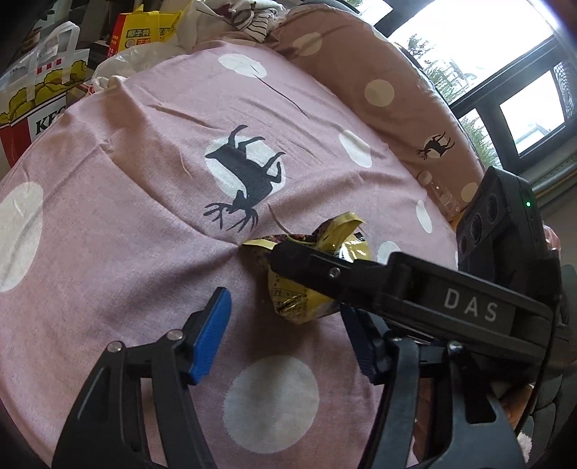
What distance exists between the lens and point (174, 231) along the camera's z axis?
11.4cm

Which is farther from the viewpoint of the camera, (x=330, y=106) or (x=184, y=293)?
(x=330, y=106)

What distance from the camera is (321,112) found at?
0.924ft

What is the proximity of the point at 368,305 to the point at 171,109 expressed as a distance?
0.190 metres

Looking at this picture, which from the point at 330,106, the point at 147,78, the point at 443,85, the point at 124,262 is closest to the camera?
the point at 124,262

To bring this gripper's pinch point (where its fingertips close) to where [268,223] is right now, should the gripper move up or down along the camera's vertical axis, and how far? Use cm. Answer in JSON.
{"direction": "up", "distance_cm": 4.3}

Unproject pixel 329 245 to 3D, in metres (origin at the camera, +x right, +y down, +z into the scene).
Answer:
(0.020, 0.005, 0.111)

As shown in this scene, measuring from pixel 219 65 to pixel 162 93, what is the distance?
0.332 ft

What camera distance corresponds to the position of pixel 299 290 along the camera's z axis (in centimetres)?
11.5

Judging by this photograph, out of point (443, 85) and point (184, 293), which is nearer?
point (184, 293)

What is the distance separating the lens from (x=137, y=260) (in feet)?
0.311

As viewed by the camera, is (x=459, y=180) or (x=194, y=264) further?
(x=459, y=180)

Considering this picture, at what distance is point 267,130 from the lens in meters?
0.198

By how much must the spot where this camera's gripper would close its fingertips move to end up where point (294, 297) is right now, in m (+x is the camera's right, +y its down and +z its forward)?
(0.003, -0.001, -0.014)

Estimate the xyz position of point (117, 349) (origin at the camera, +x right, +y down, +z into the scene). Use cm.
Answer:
(-6.7, 4.5, 5.9)

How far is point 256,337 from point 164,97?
20.2 centimetres

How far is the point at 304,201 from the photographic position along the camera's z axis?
0.607 ft

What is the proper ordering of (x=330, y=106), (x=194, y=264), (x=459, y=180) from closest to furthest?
(x=194, y=264)
(x=330, y=106)
(x=459, y=180)

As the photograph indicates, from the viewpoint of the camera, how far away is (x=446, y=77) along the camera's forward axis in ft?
2.389

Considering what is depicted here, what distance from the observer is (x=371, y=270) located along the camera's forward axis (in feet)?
0.239

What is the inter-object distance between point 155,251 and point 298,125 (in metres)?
0.205

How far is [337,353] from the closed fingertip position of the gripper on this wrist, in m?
0.070

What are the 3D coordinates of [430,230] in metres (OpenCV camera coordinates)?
(0.271, -0.010, 0.362)

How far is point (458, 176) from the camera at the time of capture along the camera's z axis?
0.468 metres

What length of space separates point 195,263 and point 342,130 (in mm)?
279

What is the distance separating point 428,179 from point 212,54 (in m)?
0.541

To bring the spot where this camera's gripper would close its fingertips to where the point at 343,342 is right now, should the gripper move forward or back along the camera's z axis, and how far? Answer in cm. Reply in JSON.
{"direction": "forward", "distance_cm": 2.7}
